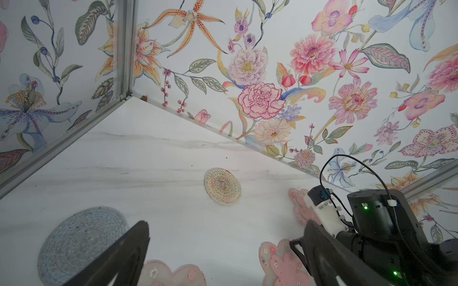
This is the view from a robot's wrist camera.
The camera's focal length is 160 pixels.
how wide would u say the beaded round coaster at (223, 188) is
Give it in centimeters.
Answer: 10.5
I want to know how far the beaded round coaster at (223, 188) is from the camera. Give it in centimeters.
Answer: 42.8
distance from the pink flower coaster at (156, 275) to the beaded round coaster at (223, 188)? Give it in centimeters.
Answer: 21.6
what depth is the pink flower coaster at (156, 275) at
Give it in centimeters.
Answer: 25.8
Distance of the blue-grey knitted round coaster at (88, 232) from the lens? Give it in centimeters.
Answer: 25.7
